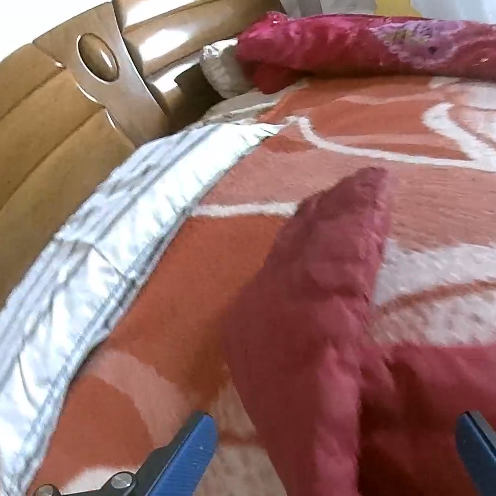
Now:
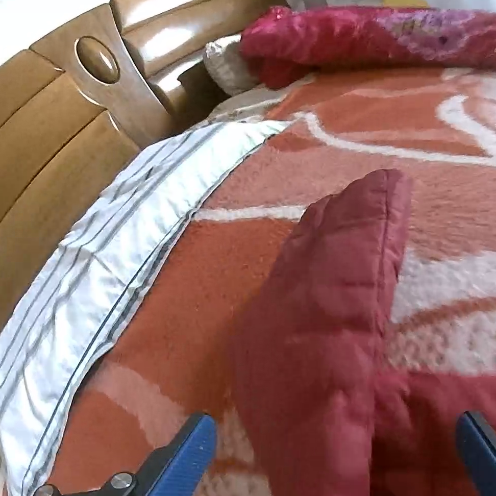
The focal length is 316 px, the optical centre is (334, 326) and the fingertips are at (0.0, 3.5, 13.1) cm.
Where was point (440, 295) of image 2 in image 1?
[421, 281]
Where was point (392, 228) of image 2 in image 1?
[378, 217]
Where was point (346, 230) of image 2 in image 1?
[335, 220]
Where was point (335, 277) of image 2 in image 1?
[324, 264]
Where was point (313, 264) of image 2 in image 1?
[304, 254]
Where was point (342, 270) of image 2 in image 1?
[330, 258]
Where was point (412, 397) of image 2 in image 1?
[395, 363]
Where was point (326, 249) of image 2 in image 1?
[316, 239]
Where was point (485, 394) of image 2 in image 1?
[464, 363]
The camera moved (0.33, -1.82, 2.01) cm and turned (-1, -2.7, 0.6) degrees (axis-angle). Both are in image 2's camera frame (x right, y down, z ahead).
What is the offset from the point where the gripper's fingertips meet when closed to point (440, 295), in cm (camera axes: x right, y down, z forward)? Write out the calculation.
Match in image 1: (421, 281)
Lens distortion: small
Without the rotation = (421, 281) rotated by (1, 2.7, -0.6) degrees = (437, 274)
Disparity in y = 274 − 295 = -21 px
Pixels from centre = 274 − 326 = -52 px
Depth = (focal length × move down − pixels from centre × move ahead) / disparity = (316 × (-1.82) − (-52) × 2.01) / (-21) = (-575.12 − (-104.52)) / (-21) = -470.6 / (-21) = 22.4 cm
Right of the camera ≈ 7.9 cm
Down from the camera ≈ -2.3 cm
From the fingertips = (right, down, depth) − fingertips = (7.9, -2.3, 22.4) − (0.0, 3.5, 13.1) = (7.9, -5.8, 9.3) cm
Would closing now pinch that exact spot? no
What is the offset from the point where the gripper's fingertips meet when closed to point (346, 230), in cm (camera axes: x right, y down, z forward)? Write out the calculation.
Match in image 1: (335, 220)
Lens distortion: too large to triangulate
Depth by eye ≈ 17.6 cm
Right of the camera ≈ 0.7 cm
Down from the camera ≈ -5.5 cm
From the fingertips = (right, down, depth) − fingertips = (0.7, -5.5, 17.6) − (0.0, 3.5, 13.1) = (0.7, -9.0, 4.5) cm
Would closing now pinch that exact spot? no
